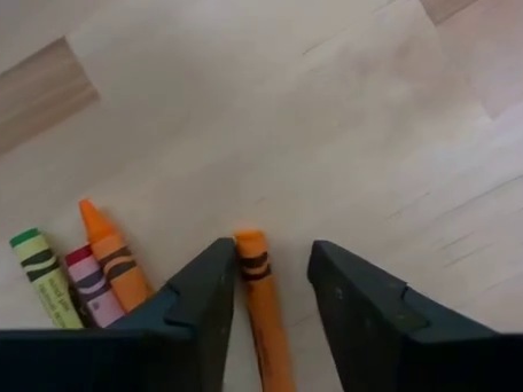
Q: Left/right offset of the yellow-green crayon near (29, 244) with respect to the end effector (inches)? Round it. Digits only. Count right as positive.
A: -3
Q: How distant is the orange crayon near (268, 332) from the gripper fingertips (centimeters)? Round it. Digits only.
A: 2
